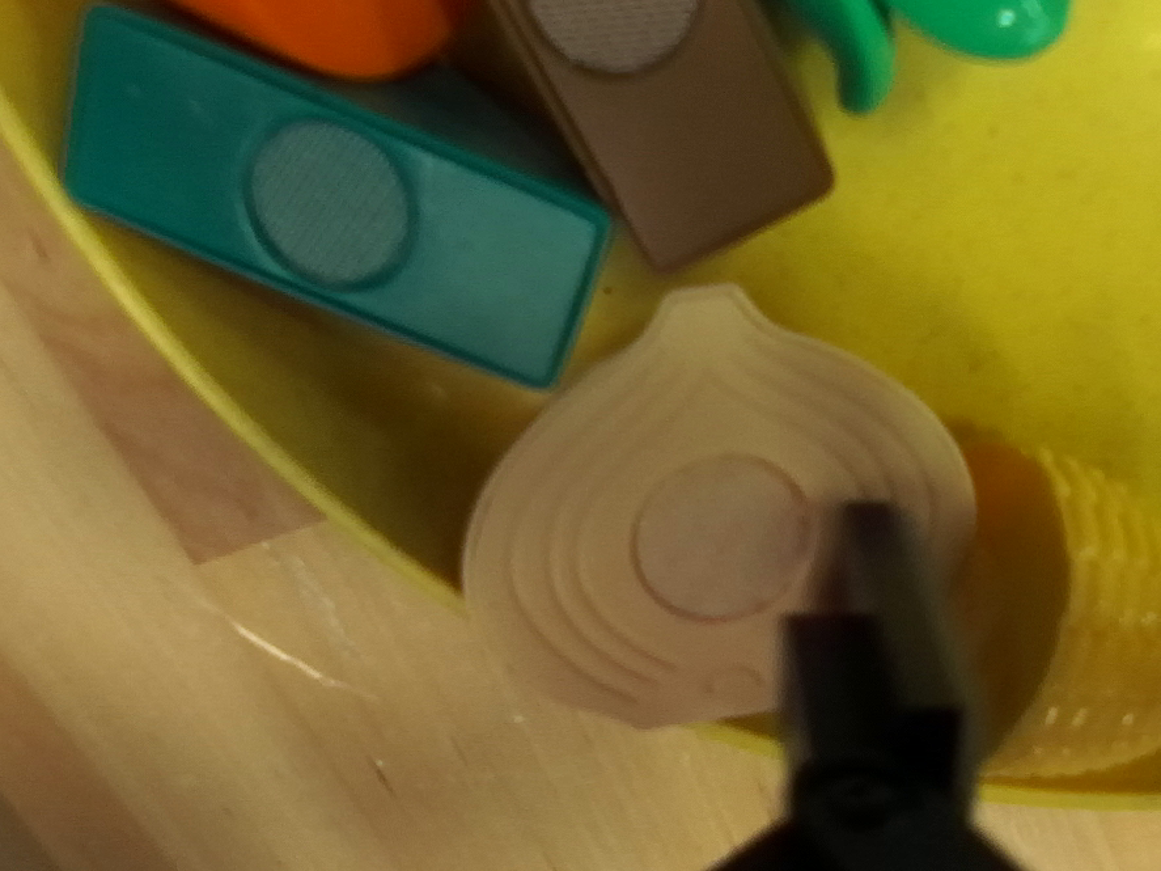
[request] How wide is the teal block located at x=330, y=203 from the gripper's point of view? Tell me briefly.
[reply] For the teal block located at x=330, y=203, the width is 0.021 m.
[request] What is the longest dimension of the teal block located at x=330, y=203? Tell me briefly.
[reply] The longest measurement of the teal block located at x=330, y=203 is around 0.050 m.
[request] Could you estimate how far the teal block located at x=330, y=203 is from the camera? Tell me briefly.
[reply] The teal block located at x=330, y=203 lies at roughly 0.131 m from the camera.
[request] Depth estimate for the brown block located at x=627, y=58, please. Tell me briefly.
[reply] The brown block located at x=627, y=58 is at a depth of 0.122 m.
